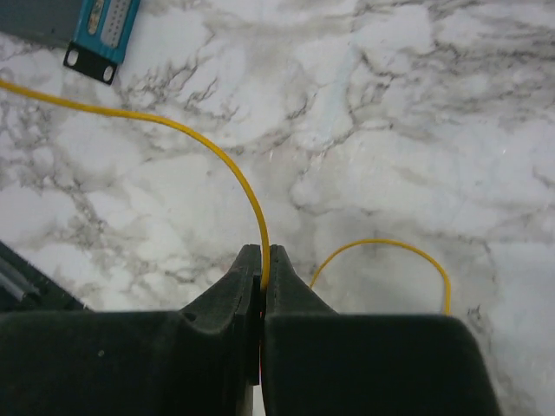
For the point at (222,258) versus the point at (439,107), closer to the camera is the point at (439,107).
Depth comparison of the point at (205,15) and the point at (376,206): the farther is the point at (205,15).
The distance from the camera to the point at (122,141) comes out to 29.7 centimeters.
